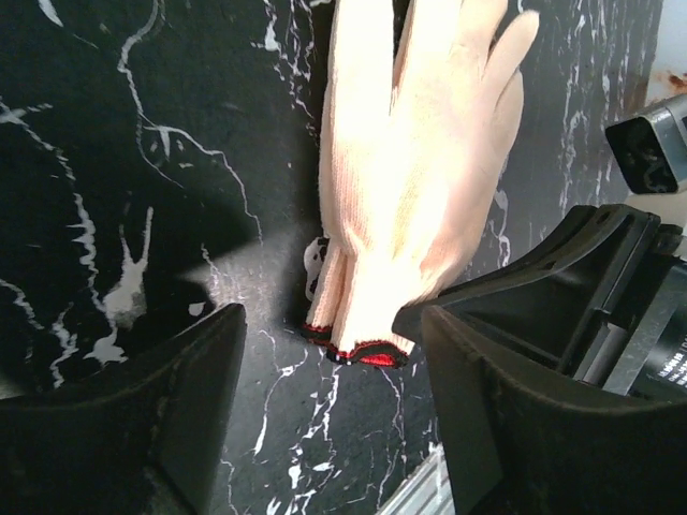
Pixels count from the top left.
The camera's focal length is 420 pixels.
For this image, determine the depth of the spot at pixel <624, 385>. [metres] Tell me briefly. About 0.181m from the camera.
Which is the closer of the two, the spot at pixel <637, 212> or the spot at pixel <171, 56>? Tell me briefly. The spot at pixel <171, 56>, I think.
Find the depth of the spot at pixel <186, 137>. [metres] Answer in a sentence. It's about 0.133m away.
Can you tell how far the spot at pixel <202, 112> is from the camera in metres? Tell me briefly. Somewhere near 0.134m.
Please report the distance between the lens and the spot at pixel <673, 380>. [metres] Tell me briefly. Estimated at 0.188m.
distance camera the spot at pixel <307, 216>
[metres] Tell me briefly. Depth: 0.176m.
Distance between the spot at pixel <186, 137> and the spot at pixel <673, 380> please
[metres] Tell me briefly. Roughly 0.228m.
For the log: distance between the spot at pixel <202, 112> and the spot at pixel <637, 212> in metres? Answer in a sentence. It comes to 0.182m.
